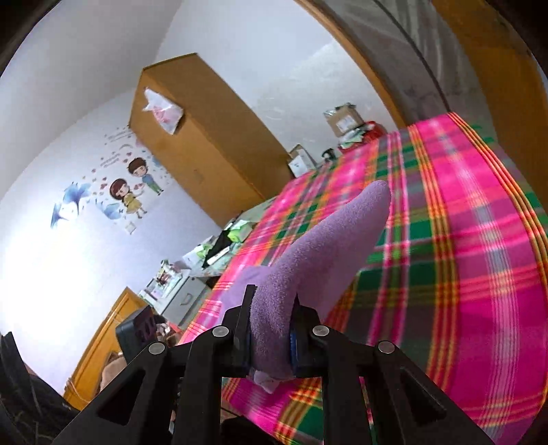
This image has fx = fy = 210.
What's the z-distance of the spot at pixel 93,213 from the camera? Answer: 1.360 m
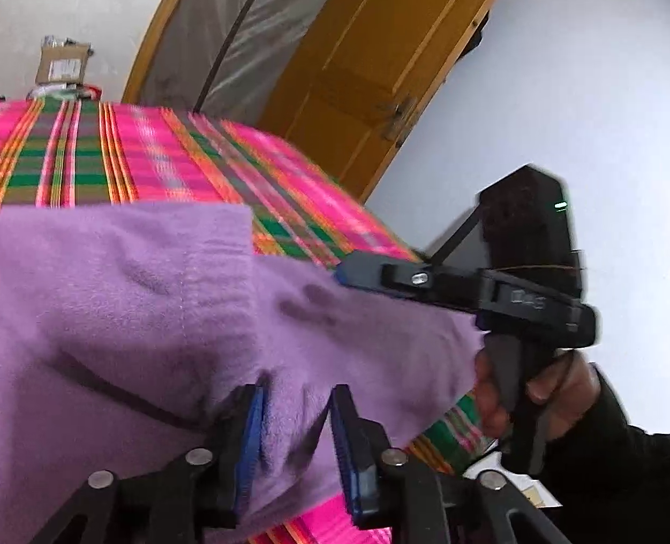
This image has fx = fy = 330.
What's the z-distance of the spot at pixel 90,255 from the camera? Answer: 0.153 m
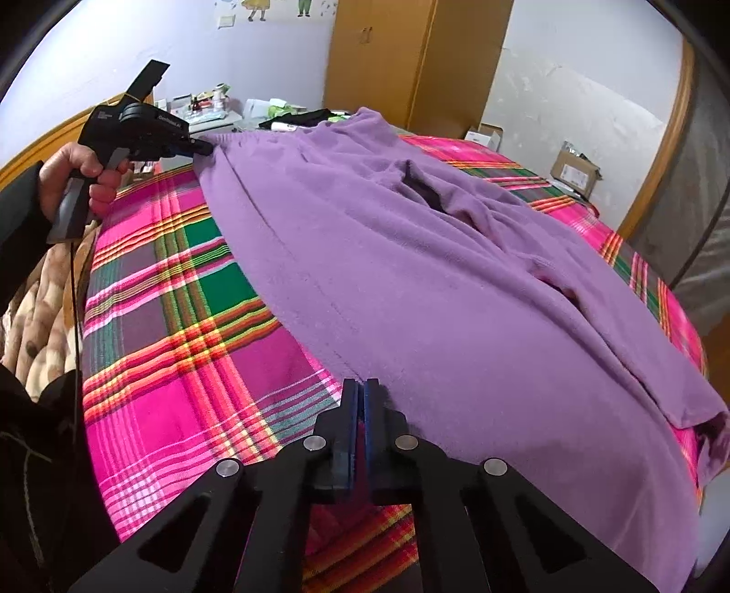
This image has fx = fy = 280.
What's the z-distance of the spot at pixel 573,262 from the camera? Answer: 0.211 m
